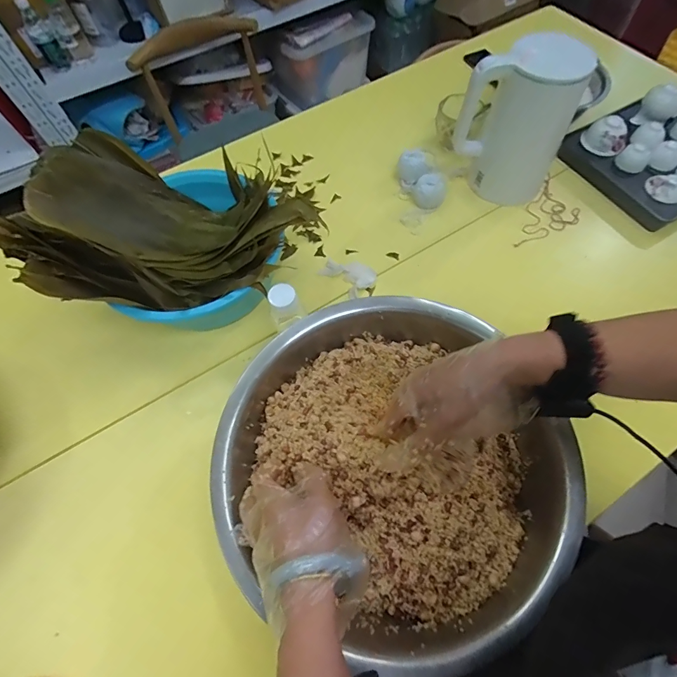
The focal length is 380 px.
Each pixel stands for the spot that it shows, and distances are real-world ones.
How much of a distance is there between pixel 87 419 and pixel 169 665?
367mm

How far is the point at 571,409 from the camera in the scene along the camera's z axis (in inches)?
14.08

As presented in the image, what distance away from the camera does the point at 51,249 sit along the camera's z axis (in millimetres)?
511

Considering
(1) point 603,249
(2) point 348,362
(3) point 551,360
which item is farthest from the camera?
(1) point 603,249

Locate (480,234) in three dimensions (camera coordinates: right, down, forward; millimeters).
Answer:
(266, -192, 701)

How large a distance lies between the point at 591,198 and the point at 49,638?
109.3 centimetres

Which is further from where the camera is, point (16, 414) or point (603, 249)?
point (603, 249)

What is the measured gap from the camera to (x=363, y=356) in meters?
0.52

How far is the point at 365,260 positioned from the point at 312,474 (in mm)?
451

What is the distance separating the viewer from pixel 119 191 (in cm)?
58.1

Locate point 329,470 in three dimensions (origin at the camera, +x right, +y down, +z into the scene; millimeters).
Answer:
(-9, 146, 412)

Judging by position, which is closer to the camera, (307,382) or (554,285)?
(307,382)

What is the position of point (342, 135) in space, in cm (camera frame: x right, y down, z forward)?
(1.2, -45.0, 85.8)

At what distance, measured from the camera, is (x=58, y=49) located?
1.22 m

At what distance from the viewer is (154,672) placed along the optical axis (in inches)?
18.45

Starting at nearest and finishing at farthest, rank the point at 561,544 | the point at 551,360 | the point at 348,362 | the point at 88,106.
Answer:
1. the point at 551,360
2. the point at 561,544
3. the point at 348,362
4. the point at 88,106

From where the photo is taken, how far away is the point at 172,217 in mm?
644

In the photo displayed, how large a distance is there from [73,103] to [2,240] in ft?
3.79

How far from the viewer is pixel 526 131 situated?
0.69 m

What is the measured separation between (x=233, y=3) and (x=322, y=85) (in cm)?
42.9

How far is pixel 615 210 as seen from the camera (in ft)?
2.27

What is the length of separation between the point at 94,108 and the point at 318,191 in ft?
3.66

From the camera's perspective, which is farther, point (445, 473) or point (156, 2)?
point (156, 2)
